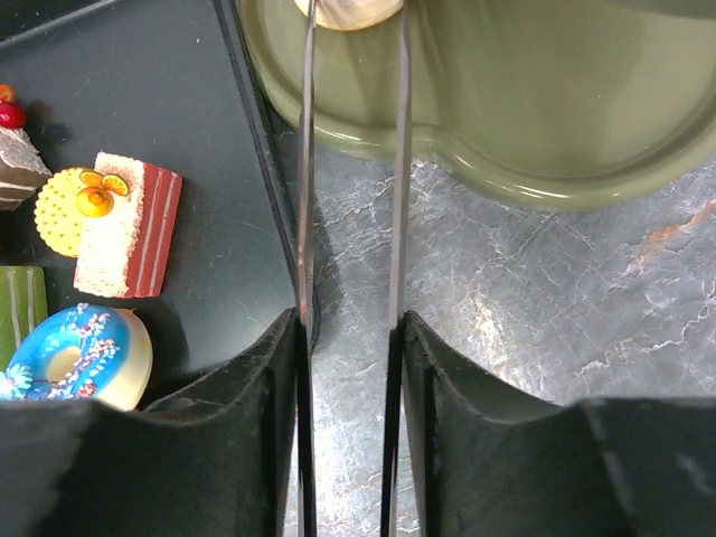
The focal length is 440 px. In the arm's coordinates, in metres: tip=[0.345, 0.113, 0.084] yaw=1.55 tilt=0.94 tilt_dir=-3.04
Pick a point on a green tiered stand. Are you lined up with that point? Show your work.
Green tiered stand: pixel (515, 112)
Spot straight below the gripper: (373, 311)
Gap right in the picture ≈ 0.069 m
Gap up in the picture ≈ 0.093 m
Picture right, in the arm's axes = (cos(yaw), sin(yaw)) = (cos(1.55), sin(1.55)) = (0.021, 1.000)
Picture up, in the arm's axes = (-sin(yaw), cos(yaw)) = (-1.000, 0.021)
Move = gap right × picture right + gap up × picture up = 0.069 × (0.021, 1.000) + 0.093 × (-1.000, 0.021) = (-0.092, 0.071) m
New position = tip + move = (0.345, 0.113) + (-0.092, 0.071) = (0.253, 0.184) m
Length of the move = √((-0.092)² + 0.071²) = 0.116 m
Lined up (within 0.02 m)? 0.116 ≥ 0.02, so no
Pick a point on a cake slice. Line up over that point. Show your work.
Cake slice: pixel (125, 224)
Spot straight below the gripper: (373, 311)
Gap right in the picture ≈ -0.110 m
Gap up in the picture ≈ 0.043 m
Picture right, in the arm's axes = (cos(yaw), sin(yaw)) = (cos(1.55), sin(1.55)) = (0.021, 1.000)
Picture up, in the arm's axes = (-sin(yaw), cos(yaw)) = (-1.000, 0.021)
Move = gap right × picture right + gap up × picture up = -0.110 × (0.021, 1.000) + 0.043 × (-1.000, 0.021) = (-0.045, -0.109) m
New position = tip + move = (0.345, 0.113) + (-0.045, -0.109) = (0.300, 0.004) m
Length of the move = √((-0.045)² + (-0.109)²) = 0.118 m
Lined up before moving (within 0.02 m)? 0.118 ≥ 0.02, so no
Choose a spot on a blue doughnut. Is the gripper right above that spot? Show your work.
Blue doughnut: pixel (68, 358)
Spot straight below the gripper: (373, 311)
Gap right in the picture ≈ -0.145 m
Gap up in the picture ≈ -0.021 m
Picture right, in the arm's axes = (cos(yaw), sin(yaw)) = (cos(1.55), sin(1.55)) = (0.021, 1.000)
Picture up, in the arm's axes = (-sin(yaw), cos(yaw)) = (-1.000, 0.021)
Move = gap right × picture right + gap up × picture up = -0.145 × (0.021, 1.000) + (-0.021) × (-1.000, 0.021) = (0.018, -0.145) m
New position = tip + move = (0.345, 0.113) + (0.018, -0.145) = (0.363, -0.032) m
Length of the move = √(0.018² + (-0.145)²) = 0.146 m
Lined up (within 0.02 m)? 0.146 ≥ 0.02, so no
